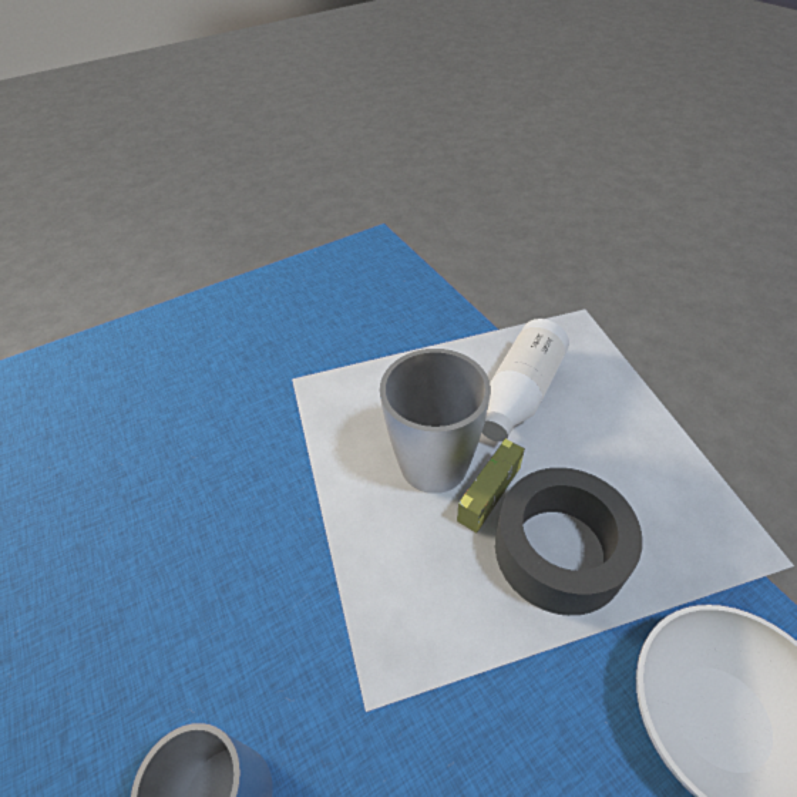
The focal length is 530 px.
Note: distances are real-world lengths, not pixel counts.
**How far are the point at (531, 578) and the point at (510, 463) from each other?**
approx. 4 inches

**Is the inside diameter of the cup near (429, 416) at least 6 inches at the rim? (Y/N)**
N

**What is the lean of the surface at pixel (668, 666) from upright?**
approx. 57°

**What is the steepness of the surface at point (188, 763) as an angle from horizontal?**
approx. 90°

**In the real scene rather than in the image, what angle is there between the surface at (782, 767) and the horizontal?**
approx. 30°

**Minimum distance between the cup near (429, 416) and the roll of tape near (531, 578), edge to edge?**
approx. 2 inches

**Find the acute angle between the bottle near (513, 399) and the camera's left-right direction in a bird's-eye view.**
approx. 61°

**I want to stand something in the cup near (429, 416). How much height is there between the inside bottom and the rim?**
approx. 4 inches

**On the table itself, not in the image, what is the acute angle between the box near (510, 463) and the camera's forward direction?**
approx. 39°

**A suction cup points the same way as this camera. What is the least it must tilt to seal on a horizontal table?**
approx. 41°

